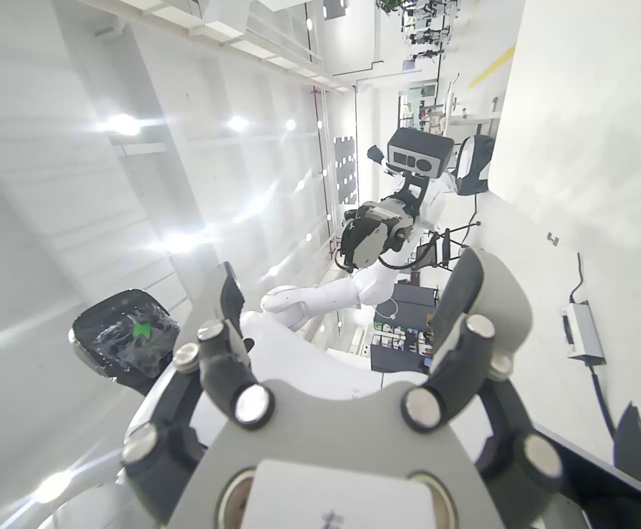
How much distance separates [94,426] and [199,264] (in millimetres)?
2693

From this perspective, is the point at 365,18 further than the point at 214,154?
Yes

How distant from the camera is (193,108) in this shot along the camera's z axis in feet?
13.706

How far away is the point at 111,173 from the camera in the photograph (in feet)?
10.943

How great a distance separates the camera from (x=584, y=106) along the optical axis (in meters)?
0.268

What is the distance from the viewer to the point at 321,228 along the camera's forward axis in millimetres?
7894

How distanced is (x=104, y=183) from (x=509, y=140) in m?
4.780

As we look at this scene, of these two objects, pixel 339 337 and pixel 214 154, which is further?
pixel 339 337

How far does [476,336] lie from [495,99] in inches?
151.05

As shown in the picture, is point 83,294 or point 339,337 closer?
point 83,294

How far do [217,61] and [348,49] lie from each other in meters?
3.524

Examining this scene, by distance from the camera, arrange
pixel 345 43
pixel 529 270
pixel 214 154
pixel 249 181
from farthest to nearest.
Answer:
pixel 345 43, pixel 249 181, pixel 214 154, pixel 529 270

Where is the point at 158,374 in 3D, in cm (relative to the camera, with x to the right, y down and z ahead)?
(-40.0, 28.1, 49.5)

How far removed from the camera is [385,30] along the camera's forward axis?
5.582 m

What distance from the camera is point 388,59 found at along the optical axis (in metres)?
5.861

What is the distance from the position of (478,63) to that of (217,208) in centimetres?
531.4

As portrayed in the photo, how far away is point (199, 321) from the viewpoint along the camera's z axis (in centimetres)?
8.6

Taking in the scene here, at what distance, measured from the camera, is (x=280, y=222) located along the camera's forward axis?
624.9 cm

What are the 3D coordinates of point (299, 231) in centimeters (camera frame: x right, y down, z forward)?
(-124.6, -49.5, 699.9)

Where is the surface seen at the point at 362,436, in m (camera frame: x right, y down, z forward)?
(0.005, 0.044, 0.052)

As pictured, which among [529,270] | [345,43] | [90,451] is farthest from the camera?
[345,43]

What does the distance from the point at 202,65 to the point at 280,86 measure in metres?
2.111

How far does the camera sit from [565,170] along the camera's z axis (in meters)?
0.293
